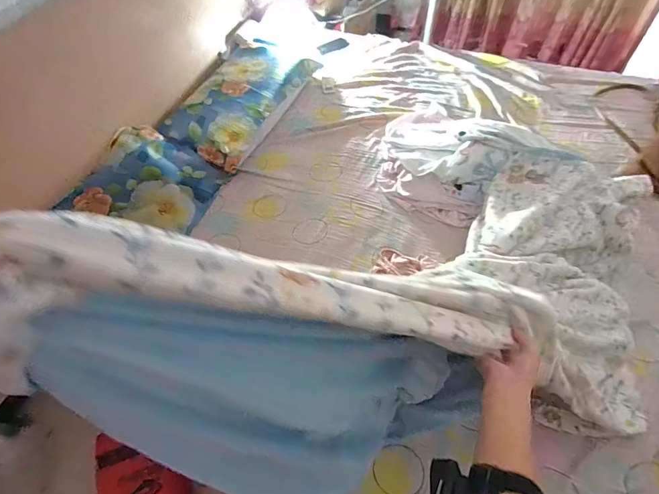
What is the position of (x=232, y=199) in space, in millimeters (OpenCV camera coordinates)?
(-352, -169, 1316)

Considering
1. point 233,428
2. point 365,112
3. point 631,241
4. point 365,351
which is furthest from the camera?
point 365,112

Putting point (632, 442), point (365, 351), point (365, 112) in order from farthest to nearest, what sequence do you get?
point (365, 112), point (632, 442), point (365, 351)

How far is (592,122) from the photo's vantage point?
151.8 cm

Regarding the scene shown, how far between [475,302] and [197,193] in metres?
1.032

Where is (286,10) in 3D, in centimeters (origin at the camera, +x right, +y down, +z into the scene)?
(-21.2, -115.1, 180.5)

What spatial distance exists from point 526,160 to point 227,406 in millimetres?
1095

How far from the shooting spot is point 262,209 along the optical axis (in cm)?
130.7

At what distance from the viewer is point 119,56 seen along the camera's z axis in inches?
64.07

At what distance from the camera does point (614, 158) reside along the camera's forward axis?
4.540ft

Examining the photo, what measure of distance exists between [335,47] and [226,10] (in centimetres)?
58.7

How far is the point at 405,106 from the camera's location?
1564 millimetres

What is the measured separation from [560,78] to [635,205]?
801 mm

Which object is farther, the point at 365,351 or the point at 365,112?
the point at 365,112

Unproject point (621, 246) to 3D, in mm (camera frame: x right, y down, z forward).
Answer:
(796, -1, 1073)

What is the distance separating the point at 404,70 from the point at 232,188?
39.84 inches

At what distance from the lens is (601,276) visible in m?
1.101

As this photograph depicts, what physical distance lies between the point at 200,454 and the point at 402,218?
937 mm

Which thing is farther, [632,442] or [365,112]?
[365,112]

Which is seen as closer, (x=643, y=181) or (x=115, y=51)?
(x=643, y=181)

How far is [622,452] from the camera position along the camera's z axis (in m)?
0.870

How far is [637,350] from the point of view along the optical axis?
966 mm

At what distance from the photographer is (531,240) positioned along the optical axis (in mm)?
1003
